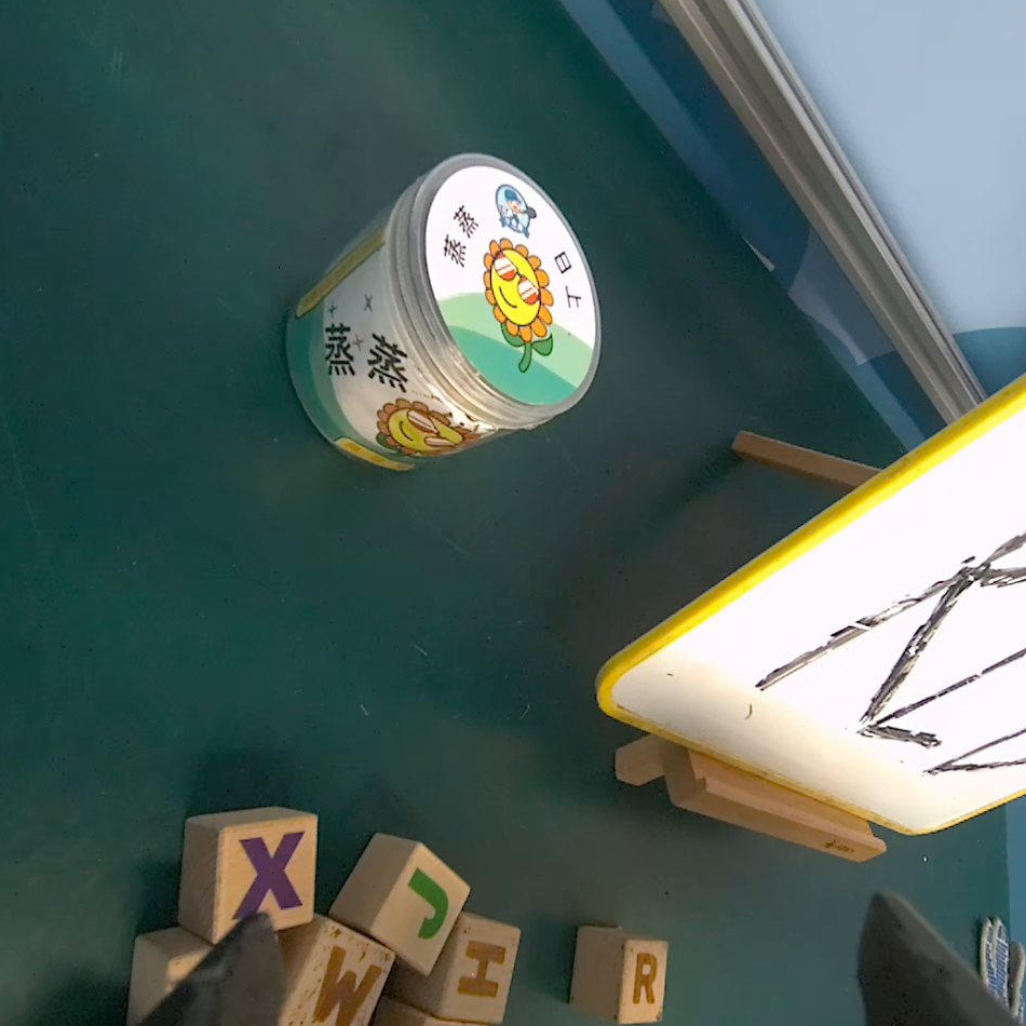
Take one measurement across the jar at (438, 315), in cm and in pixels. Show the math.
True size: about 11.2 cm
Opposite edges: (292, 379), (583, 253)
Size in pixels = sqrt((583 - 292)^2 + (379 - 253)^2) = 317 px
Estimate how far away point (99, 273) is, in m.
0.226
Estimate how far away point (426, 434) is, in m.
0.253
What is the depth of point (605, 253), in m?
0.417
